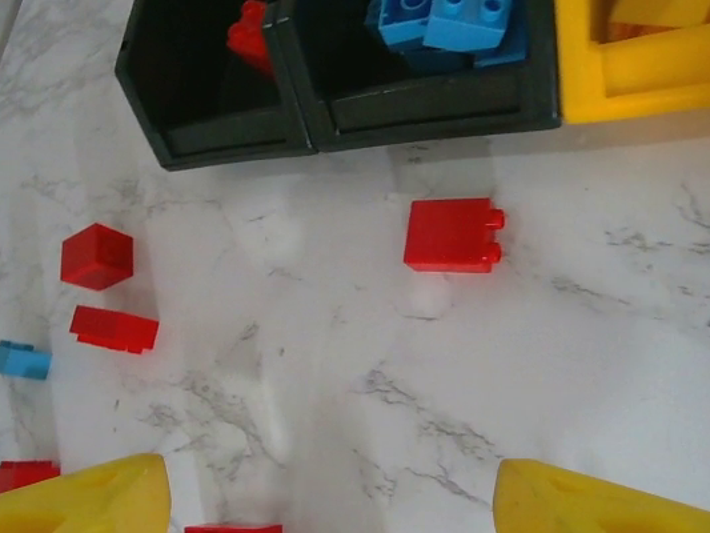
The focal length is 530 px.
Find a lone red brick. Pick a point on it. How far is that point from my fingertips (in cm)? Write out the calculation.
Where the fingertips would meet: at (332, 483), depth ≈ 9.3 cm
Lone red brick: at (452, 235), depth ≈ 24.0 cm
Ahead = object depth - fingertip depth = 24.0 - 9.3 = 14.7 cm
Right of the fingertips ≈ 5.6 cm
Down from the fingertips ≈ -5.7 cm
Total distance = √(ahead² + right² + down²) = √(14.7² + 5.6² + (-5.7)²) = 16.7 cm
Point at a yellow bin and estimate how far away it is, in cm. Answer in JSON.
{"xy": [649, 84], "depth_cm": 19.2}
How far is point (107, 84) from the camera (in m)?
0.464
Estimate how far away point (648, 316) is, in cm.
20.5
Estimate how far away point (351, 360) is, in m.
0.267
